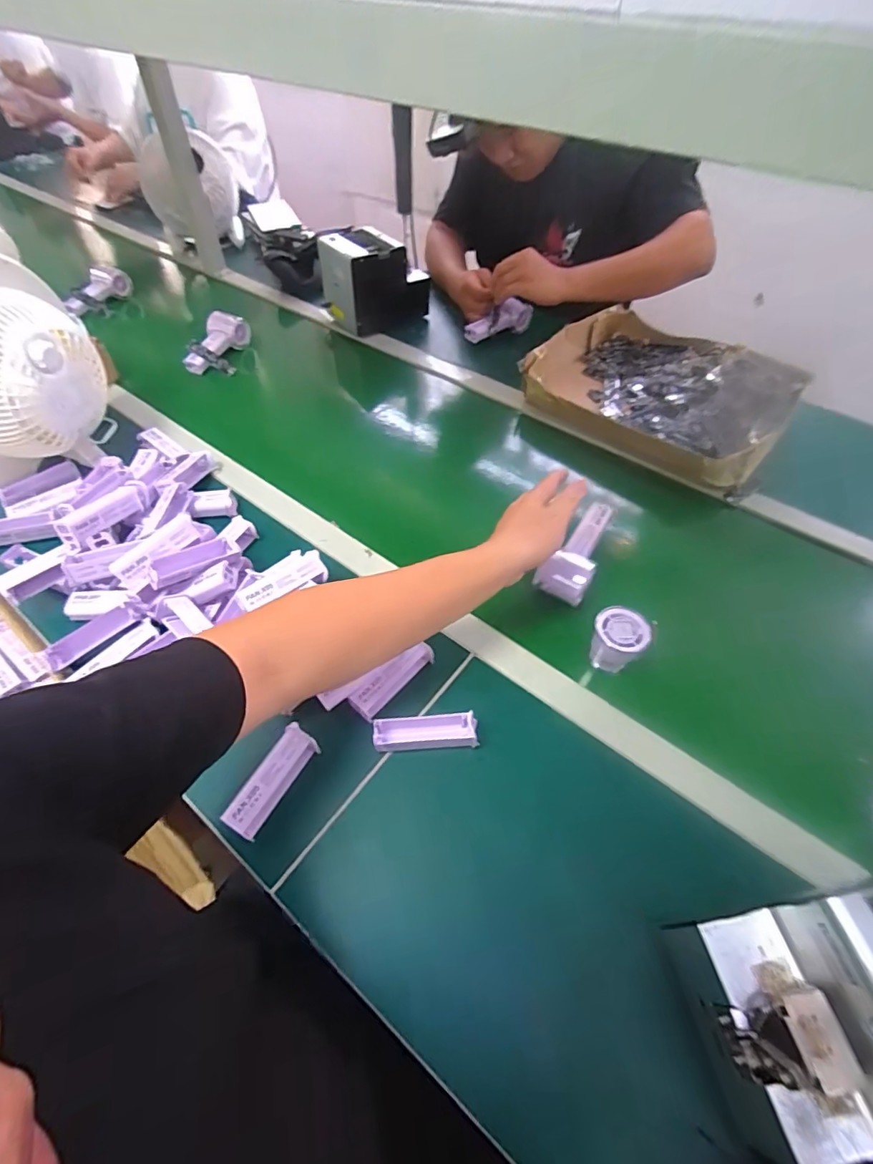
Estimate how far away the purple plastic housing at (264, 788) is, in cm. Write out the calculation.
Edges: (307, 733), (234, 831)
True size ≈ 11.8 cm
Size in pixels = √((307 - 234)² + (831 - 733)²) = 122 px
Focal length ≈ 500 px
Distance = focal length × true size / size in pixels = 500 × 11.8 / 122 = 48.4 cm
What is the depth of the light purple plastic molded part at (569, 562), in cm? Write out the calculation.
Edges: (603, 503), (555, 598)
True size ≈ 13.5 cm
Size in pixels = √((603 - 555)² + (598 - 503)²) = 106 px
Distance = focal length × true size / size in pixels = 500 × 13.5 / 106 = 63.7 cm
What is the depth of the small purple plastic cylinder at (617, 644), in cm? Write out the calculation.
Edges: (615, 606), (615, 673)
True size ≈ 7.4 cm
Size in pixels = 673 - 606 = 67 px
Distance = focal length × true size / size in pixels = 500 × 7.4 / 67 = 55.2 cm
